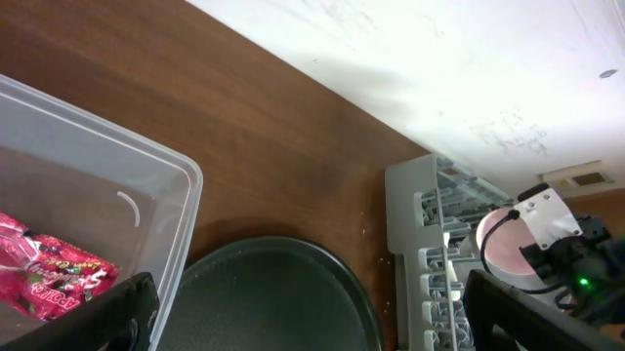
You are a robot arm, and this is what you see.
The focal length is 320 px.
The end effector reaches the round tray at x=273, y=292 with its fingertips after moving 48 millimetres left, 226 millimetres down and 215 millimetres forward.
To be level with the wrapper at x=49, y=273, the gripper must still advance 120 millimetres.
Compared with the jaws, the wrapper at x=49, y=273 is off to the left.
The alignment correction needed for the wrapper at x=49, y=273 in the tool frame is 211 millimetres left and 108 millimetres down.
